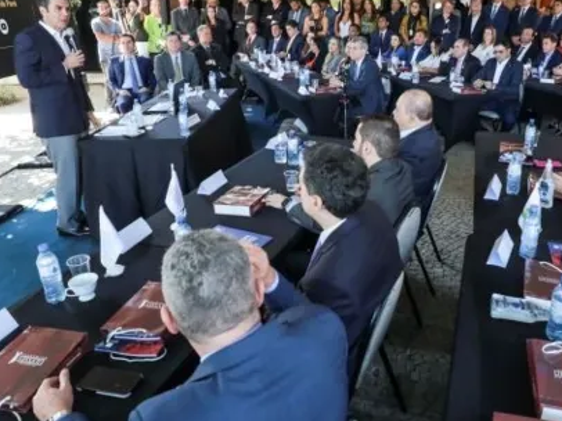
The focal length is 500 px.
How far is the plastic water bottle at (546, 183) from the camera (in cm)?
273.6
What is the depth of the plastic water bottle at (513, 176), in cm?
289.1
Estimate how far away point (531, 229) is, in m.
2.22
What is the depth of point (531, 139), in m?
3.51
